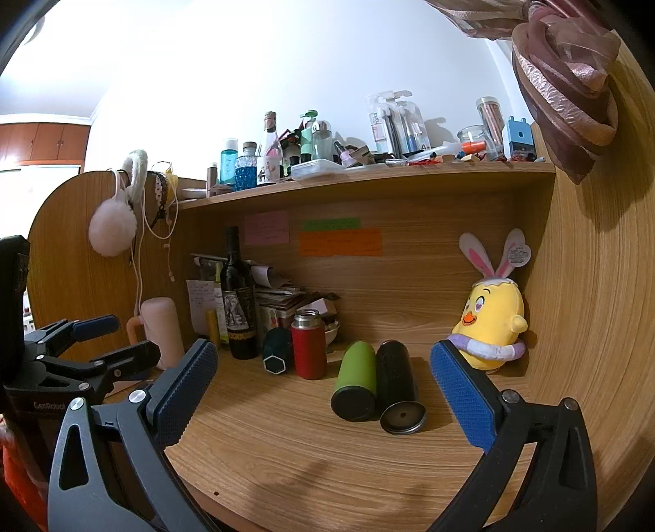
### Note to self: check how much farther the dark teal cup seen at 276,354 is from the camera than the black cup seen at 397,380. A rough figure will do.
13 cm

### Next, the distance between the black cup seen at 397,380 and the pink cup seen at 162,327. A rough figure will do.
45 cm

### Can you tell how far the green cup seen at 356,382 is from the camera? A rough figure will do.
33 cm

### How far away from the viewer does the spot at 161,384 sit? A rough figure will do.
7 cm

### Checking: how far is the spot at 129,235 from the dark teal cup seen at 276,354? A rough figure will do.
38 cm

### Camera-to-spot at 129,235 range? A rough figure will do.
39 cm

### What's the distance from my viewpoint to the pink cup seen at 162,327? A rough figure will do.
43 cm

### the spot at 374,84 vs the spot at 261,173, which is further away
the spot at 374,84

